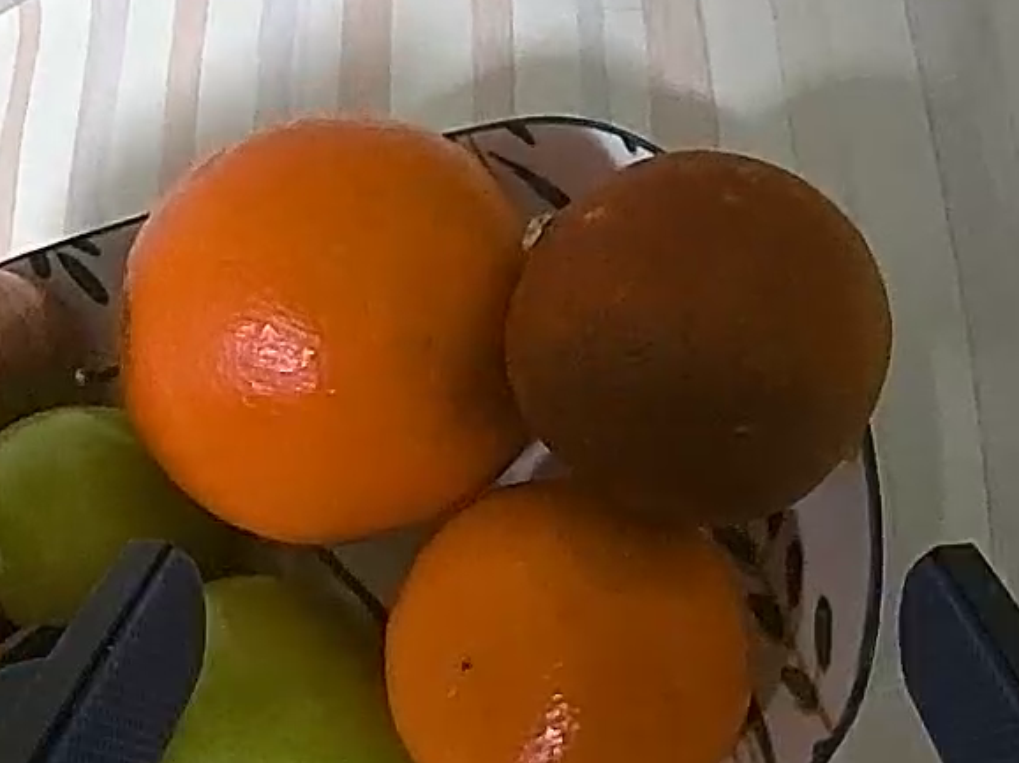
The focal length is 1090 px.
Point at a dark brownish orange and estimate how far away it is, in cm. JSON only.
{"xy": [699, 333], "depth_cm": 14.0}
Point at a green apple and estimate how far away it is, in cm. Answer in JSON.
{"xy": [284, 748], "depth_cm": 17.0}
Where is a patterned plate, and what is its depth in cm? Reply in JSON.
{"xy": [822, 624], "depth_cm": 17.0}
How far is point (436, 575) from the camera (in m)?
0.169
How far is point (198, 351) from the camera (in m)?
0.170
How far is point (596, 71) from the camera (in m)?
0.245
